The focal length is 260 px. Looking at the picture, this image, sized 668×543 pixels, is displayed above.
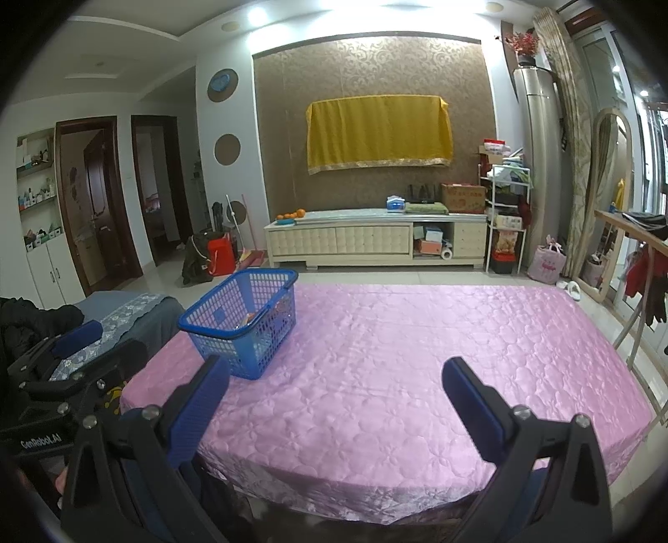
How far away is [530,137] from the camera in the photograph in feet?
3.95

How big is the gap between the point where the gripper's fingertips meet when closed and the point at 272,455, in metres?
0.27

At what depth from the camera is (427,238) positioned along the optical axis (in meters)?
1.71

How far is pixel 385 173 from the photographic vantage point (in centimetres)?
185.4

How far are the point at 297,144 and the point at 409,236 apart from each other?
117.2 cm

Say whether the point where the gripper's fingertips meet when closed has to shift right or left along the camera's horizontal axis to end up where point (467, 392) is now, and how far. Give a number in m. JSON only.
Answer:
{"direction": "right", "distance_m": 0.048}

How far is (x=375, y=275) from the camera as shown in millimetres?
1772

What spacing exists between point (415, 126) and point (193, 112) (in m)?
2.90

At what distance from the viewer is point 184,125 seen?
255.0cm

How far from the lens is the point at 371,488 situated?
23.9 cm

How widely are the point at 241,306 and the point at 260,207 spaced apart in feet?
5.78

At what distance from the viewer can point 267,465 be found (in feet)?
0.90

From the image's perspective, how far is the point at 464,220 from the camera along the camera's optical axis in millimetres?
1572

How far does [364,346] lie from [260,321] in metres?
0.21

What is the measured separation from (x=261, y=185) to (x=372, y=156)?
977mm

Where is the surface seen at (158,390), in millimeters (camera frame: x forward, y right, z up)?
(391, -358, -216)

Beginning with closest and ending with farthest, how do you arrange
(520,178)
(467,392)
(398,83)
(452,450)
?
1. (467,392)
2. (452,450)
3. (520,178)
4. (398,83)

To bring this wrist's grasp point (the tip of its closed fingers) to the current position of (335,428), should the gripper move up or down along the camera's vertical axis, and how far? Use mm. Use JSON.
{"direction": "down", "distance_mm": 175}

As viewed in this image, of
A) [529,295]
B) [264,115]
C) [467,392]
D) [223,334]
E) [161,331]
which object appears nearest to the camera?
[467,392]

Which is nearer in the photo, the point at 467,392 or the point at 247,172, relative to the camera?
the point at 467,392

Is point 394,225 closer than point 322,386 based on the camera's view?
No

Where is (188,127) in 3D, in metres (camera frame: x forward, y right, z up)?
(2.569, -1.994, 2.112)

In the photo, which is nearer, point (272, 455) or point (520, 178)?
point (272, 455)

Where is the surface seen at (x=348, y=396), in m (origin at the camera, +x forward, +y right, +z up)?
(0.389, 0.021, -0.183)

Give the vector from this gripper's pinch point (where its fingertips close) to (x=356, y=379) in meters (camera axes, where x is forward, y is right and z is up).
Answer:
(0.292, 0.035, -0.129)

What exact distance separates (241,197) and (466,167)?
1.93 meters

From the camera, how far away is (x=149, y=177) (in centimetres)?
297.0
